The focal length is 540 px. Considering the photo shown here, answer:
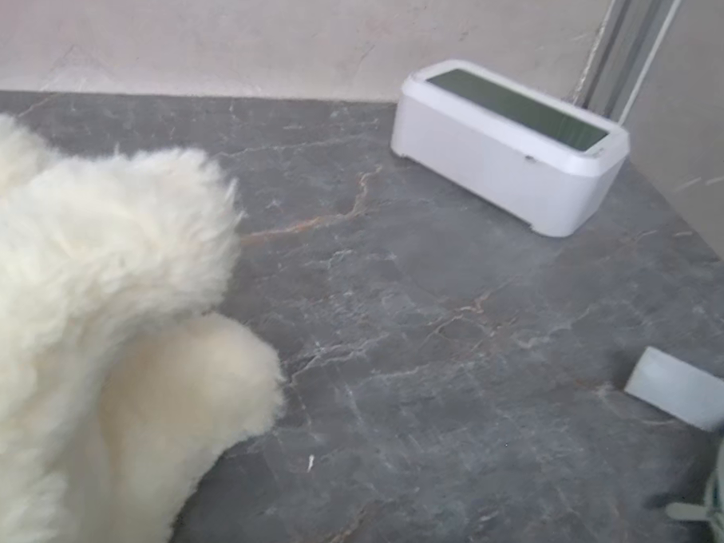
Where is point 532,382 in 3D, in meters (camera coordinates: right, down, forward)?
(0.077, 0.047, 0.247)

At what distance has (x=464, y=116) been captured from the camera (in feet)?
1.06

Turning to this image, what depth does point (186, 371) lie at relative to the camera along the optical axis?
16.5 centimetres

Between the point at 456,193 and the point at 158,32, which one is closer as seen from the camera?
the point at 456,193

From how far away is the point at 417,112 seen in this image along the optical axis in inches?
13.45

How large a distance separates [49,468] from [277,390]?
9.1cm

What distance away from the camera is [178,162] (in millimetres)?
129

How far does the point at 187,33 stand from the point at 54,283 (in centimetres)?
36.1

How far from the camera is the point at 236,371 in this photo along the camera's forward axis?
176 mm

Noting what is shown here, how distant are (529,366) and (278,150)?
0.21 meters

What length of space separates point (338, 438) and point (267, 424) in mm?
38

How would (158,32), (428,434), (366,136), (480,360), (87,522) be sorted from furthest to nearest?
(158,32) → (366,136) → (480,360) → (428,434) → (87,522)

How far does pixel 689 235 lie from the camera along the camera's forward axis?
0.35 metres

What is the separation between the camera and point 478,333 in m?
0.26

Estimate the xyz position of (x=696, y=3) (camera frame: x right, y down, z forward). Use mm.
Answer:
(249, -187, 422)

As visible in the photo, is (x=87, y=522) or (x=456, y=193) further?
(x=456, y=193)

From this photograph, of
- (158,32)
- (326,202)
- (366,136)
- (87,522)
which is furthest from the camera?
(158,32)

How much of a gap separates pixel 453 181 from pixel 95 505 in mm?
276

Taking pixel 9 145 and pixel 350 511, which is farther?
pixel 350 511

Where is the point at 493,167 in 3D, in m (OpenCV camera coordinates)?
(0.077, -0.057, 0.326)

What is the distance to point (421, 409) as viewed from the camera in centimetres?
22.9

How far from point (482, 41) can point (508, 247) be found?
223 mm

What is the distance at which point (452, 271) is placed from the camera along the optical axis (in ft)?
0.96
